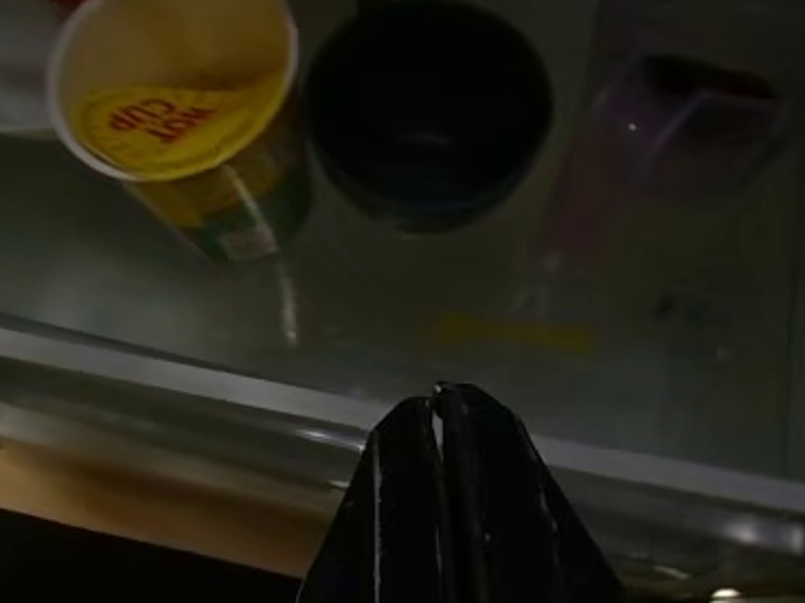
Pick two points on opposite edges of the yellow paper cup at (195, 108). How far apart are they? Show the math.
Physical span ~ 8.0 cm
Edge pixels: (53, 120), (286, 101)
Span in pixels = sqrt((286 - 53)**2 + (120 - 101)**2) = 234 px
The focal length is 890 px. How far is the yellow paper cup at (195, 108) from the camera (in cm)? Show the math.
Distance = focal length * physical span / span in pixels = 890 * 8.0 / 234 = 30.4 cm
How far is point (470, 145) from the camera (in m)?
0.346
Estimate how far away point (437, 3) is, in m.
0.354
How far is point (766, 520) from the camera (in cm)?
33.7
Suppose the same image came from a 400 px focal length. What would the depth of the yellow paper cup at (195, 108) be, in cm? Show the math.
Distance = focal length * physical span / span in pixels = 400 * 8.0 / 234 = 13.7 cm
